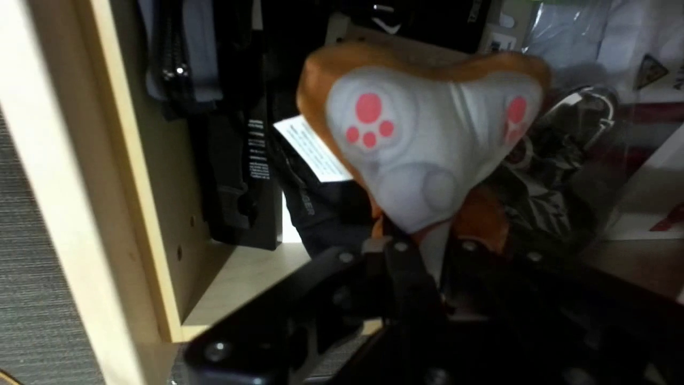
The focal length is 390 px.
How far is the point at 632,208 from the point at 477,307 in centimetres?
21.8

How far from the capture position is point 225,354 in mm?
83

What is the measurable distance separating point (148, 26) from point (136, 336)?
14.3 centimetres

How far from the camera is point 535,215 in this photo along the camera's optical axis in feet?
0.788

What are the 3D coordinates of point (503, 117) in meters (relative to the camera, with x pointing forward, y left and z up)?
(0.139, -0.056, 0.027)

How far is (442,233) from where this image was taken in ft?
0.464

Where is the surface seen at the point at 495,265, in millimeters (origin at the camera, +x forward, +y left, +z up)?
(118, -45, -22)

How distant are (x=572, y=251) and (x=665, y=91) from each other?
0.341 ft

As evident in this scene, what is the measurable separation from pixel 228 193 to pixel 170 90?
0.096 meters

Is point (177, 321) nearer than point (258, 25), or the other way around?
point (258, 25)

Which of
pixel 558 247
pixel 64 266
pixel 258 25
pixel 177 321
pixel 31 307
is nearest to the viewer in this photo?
pixel 64 266

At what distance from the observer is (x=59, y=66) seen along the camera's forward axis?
13.5 cm

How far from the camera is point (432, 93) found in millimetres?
132

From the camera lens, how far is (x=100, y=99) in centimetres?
15.8

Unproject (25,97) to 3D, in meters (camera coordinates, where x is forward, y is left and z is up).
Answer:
(0.132, 0.107, 0.033)

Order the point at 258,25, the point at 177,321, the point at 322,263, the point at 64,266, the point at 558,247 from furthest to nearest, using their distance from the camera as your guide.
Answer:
the point at 558,247 > the point at 177,321 > the point at 258,25 > the point at 64,266 > the point at 322,263

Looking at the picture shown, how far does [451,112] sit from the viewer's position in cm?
13.2

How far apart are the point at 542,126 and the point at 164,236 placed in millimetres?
219

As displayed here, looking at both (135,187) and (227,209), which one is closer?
(135,187)

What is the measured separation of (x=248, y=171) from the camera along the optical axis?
24.8 centimetres

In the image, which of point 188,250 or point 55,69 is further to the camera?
point 188,250

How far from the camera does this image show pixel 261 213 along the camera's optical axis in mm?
270

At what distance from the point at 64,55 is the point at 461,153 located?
142mm
